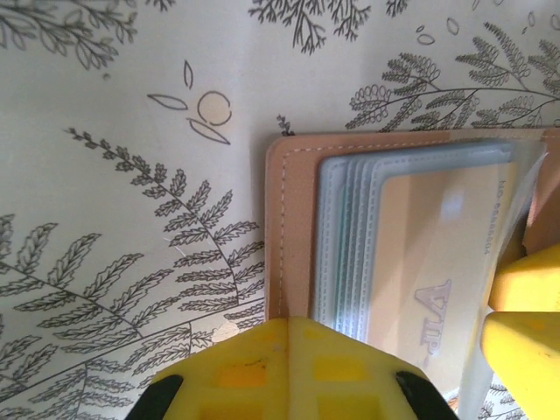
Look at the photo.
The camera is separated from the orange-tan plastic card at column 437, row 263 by 10.3 centimetres.
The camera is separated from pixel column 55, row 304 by 7.2 centimetres.
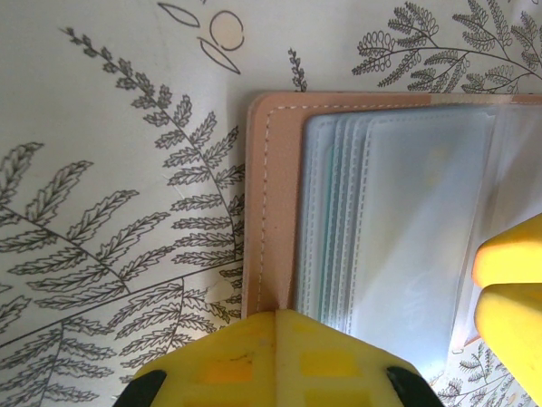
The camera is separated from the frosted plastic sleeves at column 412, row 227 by 9.8 centimetres.
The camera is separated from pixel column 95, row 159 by 6.3 centimetres.
